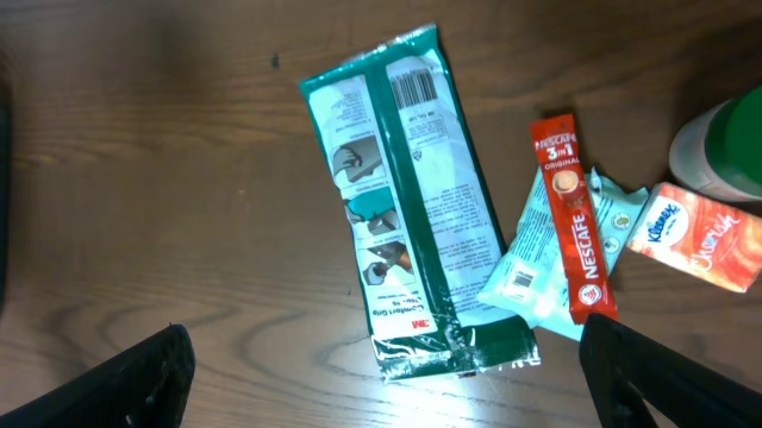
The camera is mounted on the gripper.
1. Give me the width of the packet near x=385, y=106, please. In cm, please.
I'd put it at 12.2 cm.
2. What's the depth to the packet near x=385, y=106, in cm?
About 34.3 cm.
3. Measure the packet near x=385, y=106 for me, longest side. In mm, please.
My estimate is 299 mm.
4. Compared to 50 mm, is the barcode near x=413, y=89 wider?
No
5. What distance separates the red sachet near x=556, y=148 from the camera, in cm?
I'd say 28.9 cm.
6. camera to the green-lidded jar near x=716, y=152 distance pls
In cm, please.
The depth is 22.6 cm.
